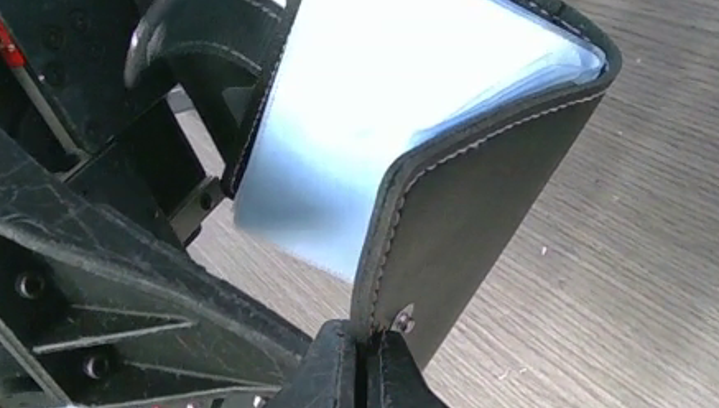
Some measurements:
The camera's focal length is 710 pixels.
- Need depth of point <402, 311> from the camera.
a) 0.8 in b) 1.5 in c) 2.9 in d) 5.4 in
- d
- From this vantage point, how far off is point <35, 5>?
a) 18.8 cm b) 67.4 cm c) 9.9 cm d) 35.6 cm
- a
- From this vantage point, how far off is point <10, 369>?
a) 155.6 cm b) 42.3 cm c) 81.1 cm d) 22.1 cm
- b
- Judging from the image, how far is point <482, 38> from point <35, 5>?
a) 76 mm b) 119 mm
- b
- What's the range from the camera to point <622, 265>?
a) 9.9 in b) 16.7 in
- a
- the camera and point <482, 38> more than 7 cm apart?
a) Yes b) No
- a
